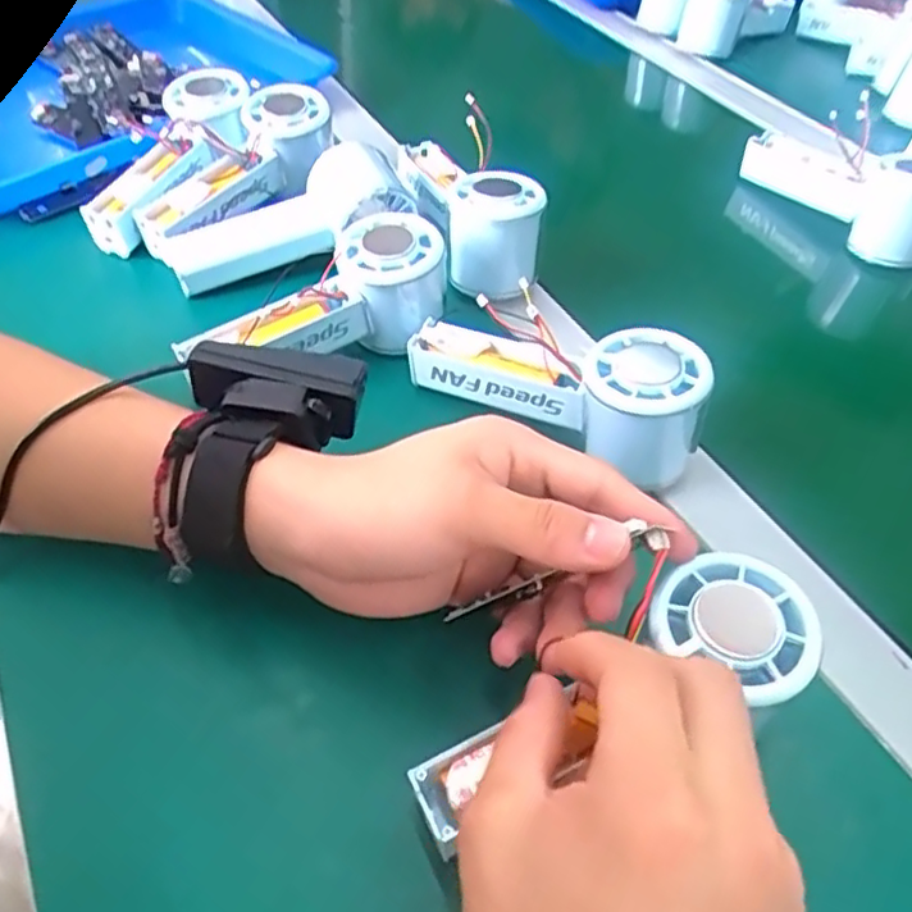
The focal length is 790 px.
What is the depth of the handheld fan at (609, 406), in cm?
39.3
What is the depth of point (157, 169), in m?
0.494
